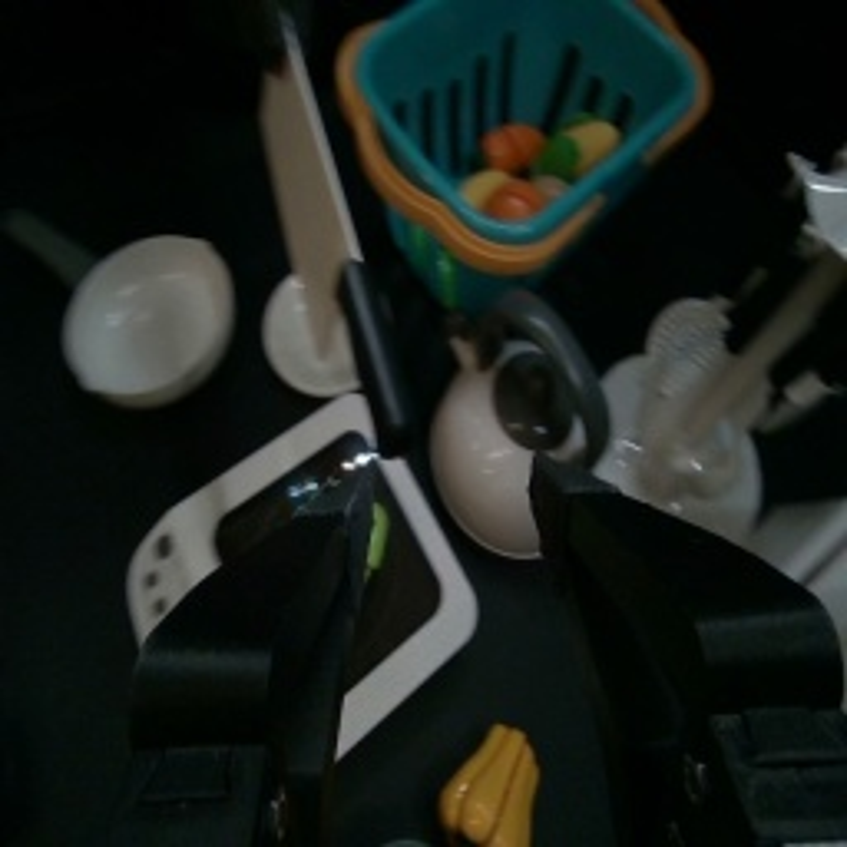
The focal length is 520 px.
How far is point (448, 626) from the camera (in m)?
0.325
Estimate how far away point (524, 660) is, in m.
0.353
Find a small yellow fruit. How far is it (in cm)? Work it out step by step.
Position in the image: (491, 789)
Edges: (451, 781), (533, 790)
Size in pixels = sqrt((533 - 451)**2 + (790 - 781)**2) = 82 px
Real size ~ 4.9 cm
Depth = focal length * real size / size in pixels = 520 * 4.9 / 82 = 31.1 cm
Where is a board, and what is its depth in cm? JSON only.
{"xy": [193, 527], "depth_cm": 33.4}
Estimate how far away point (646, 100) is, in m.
0.437
